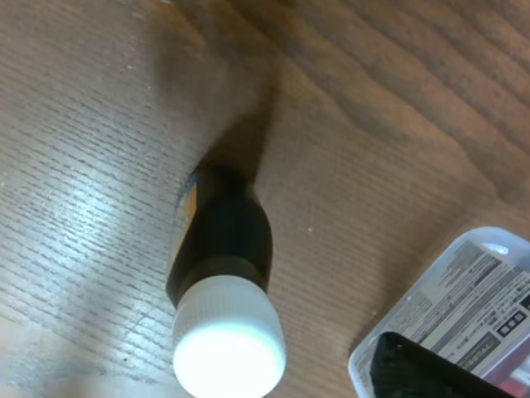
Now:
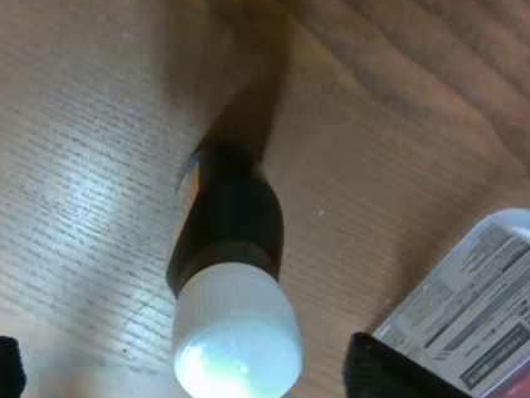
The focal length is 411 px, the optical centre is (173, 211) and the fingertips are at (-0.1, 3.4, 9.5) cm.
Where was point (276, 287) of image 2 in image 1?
[265, 299]
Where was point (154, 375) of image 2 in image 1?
[152, 384]
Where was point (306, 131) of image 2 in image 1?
[295, 155]
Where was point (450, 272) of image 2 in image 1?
[429, 285]
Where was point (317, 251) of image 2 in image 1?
[307, 265]
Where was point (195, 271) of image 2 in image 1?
[192, 283]
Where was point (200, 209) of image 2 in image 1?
[198, 227]
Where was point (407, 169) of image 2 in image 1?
[388, 190]
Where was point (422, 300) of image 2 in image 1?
[404, 311]
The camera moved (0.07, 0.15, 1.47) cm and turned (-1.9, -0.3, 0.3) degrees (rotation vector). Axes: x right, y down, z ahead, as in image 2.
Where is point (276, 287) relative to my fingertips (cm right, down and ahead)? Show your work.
In image 1: (265, 299)
Lens distortion: small
Corrected for the turn = (265, 299) rotated by (1.9, 0.3, -0.3) degrees = (267, 284)
Shift in x = 267 - 276 = -9 px, too small to triangulate
Depth by eye ≈ 9.7 cm
Right of the camera = (x - centre x) · depth / focal length = (276 - 173) · 9.7 / 411 = 2.4 cm
Down from the camera = (y - centre y) · depth / focal length = (287 - 211) · 9.7 / 411 = 1.8 cm
From the fingertips = (right, down, depth) - fingertips = (2.4, 1.8, 9.7) - (-0.1, 3.4, 9.5) = (2.5, -1.6, 0.2) cm
Between the fingers? maybe
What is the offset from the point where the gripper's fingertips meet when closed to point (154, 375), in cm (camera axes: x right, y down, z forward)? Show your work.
In image 1: (152, 384)
Lens distortion: small
Corrected for the turn = (152, 384) rotated by (1.9, 0.3, -0.3) degrees = (155, 368)
Shift in y = 368 - 375 = -7 px, too small to triangulate
Depth by eye ≈ 23.8 cm
Right of the camera = (x - centre x) · depth / focal length = (154 - 173) · 23.8 / 411 = -1.1 cm
Down from the camera = (y - centre y) · depth / focal length = (375 - 211) · 23.8 / 411 = 9.5 cm
From the fingertips = (right, down, depth) - fingertips = (-1.1, 9.5, 23.8) - (-0.1, 3.4, 9.5) = (-1.0, 6.1, 14.3) cm
Between the fingers? no
